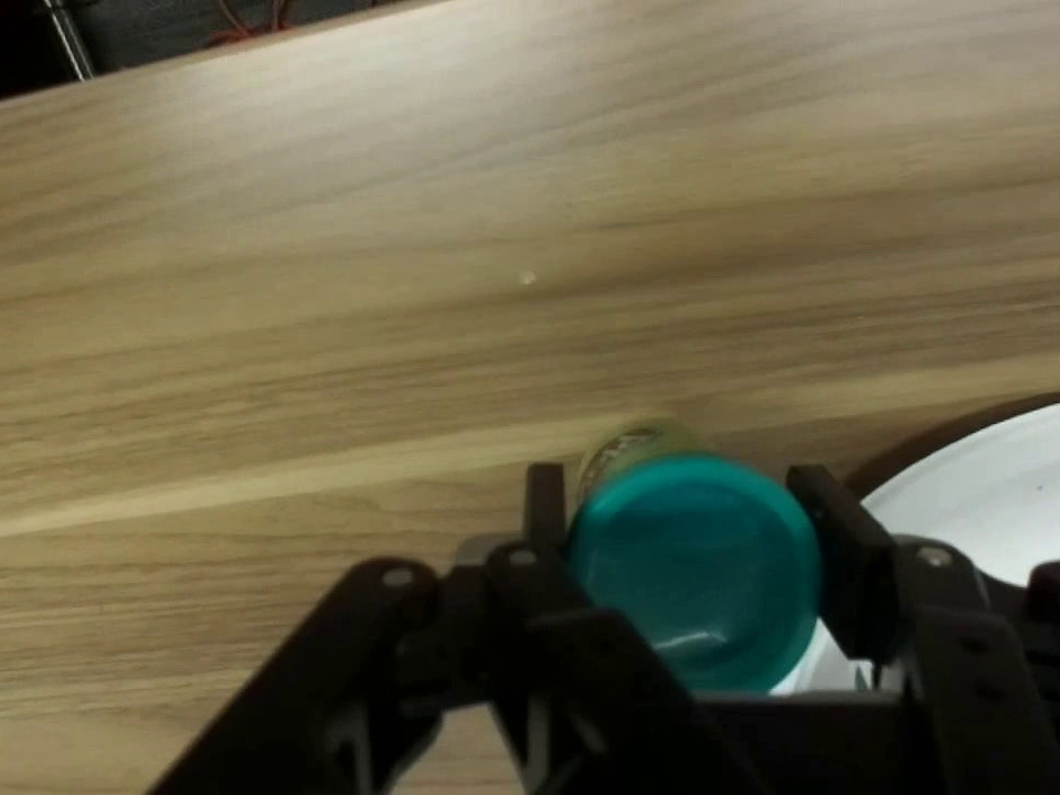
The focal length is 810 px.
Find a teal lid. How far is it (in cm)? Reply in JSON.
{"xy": [691, 548], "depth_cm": 15.3}
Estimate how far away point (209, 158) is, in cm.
22.7
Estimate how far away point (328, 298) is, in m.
0.24
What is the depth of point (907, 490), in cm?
21.9
